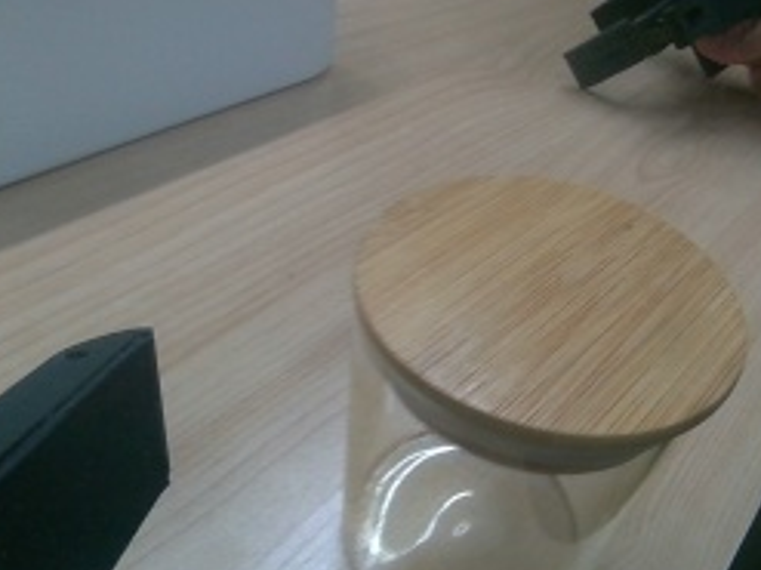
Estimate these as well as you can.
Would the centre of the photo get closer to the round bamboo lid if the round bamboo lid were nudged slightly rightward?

no

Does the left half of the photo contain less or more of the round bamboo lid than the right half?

less

